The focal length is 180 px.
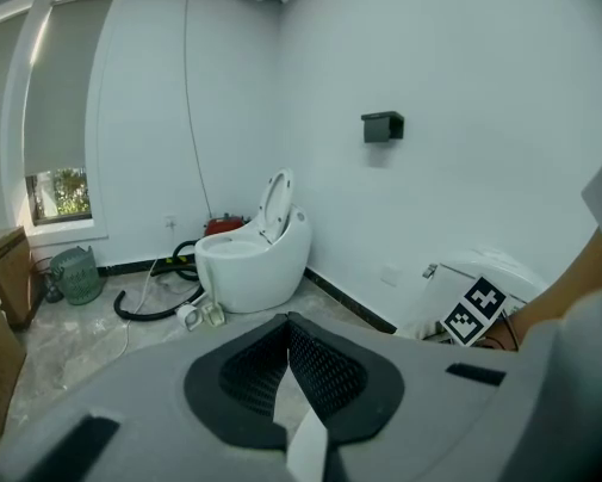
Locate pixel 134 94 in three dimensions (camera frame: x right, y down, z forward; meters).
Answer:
(-1.144, -1.009, 0.696)

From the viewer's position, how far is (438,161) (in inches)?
24.02

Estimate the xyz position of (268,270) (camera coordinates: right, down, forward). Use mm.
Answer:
(-162, 151, 905)

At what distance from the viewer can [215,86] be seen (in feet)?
3.287

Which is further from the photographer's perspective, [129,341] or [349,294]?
[349,294]

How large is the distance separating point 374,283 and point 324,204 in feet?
1.863

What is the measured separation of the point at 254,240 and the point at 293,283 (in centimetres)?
35.8

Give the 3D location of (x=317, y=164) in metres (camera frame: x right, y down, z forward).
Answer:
(0.117, -0.506, 1.125)

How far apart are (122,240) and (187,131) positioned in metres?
0.994

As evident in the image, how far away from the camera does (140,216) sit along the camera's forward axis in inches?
41.21

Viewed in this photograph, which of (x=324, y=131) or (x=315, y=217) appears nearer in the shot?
(x=324, y=131)

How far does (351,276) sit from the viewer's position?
1.099 m

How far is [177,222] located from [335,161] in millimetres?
1271

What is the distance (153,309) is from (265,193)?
1022 mm

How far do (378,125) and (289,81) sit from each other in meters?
0.999

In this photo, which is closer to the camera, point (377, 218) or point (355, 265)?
point (377, 218)

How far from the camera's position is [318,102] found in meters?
0.983

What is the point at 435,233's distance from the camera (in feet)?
2.253

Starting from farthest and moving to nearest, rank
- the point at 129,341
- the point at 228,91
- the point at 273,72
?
the point at 273,72
the point at 228,91
the point at 129,341

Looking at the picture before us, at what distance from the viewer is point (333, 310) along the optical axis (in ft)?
3.648

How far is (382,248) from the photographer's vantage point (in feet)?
2.966

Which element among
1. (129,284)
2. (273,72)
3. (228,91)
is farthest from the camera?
(273,72)

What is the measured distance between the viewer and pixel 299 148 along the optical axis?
1220mm
